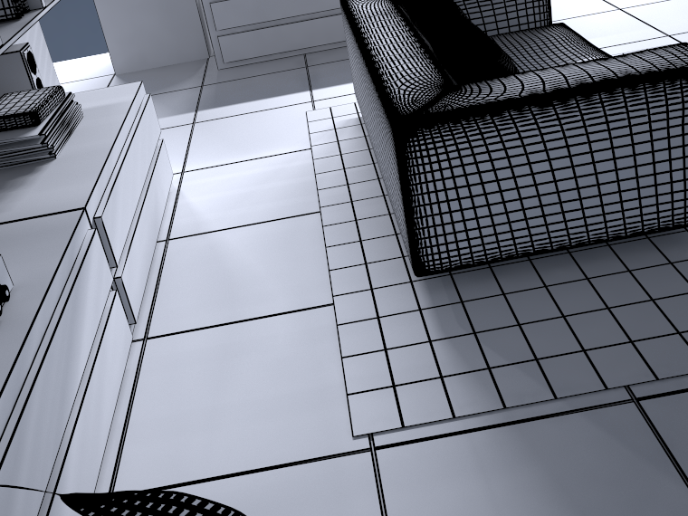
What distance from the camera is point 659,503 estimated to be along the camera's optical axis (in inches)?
63.1

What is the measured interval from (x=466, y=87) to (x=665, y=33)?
90.0 inches

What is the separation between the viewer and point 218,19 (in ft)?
14.8

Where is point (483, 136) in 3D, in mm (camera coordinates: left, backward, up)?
(-368, -2081, 320)

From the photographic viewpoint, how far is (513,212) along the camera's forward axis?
2.20m

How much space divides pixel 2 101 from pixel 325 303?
1272 mm

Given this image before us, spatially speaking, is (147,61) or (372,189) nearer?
(372,189)

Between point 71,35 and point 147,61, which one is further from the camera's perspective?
point 71,35

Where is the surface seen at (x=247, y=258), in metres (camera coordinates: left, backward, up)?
(0.32, -2.68, 0.00)

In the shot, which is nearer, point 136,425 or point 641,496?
point 641,496

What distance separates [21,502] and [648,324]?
1.50 meters

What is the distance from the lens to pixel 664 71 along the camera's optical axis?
205 centimetres

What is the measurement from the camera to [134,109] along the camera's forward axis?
2.89 metres

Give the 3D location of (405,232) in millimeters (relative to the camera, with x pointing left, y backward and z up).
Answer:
(-175, -2285, 75)

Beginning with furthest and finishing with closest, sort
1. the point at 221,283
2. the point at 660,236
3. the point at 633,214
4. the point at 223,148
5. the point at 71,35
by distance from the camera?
the point at 71,35 → the point at 223,148 → the point at 221,283 → the point at 660,236 → the point at 633,214

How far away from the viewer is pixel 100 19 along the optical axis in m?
4.76

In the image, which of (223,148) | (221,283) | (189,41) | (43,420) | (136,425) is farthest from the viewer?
(189,41)

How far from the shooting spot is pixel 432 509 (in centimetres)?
168

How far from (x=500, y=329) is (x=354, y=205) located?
0.91m

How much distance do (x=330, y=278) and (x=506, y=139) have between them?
2.35 ft

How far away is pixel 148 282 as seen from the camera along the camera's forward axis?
265 centimetres

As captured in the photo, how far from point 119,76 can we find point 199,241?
248 centimetres

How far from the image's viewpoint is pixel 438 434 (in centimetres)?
185
